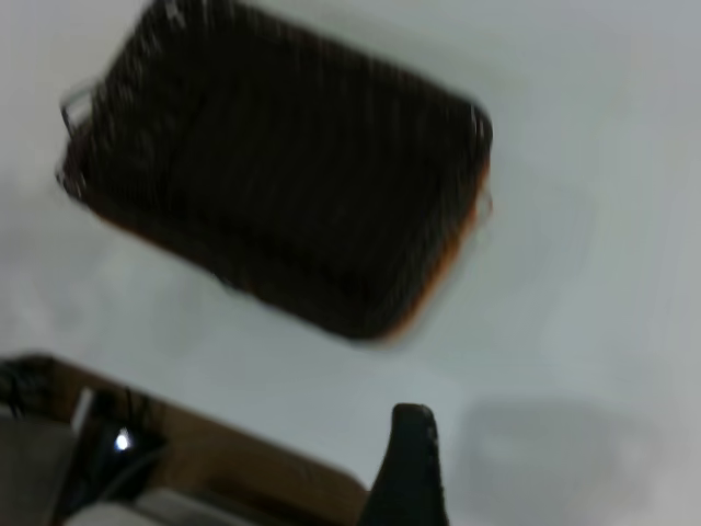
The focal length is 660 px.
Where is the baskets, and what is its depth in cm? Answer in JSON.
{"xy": [285, 186], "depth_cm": 62.7}
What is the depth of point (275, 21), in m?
0.564
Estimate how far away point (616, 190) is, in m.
0.604
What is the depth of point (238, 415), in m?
0.625
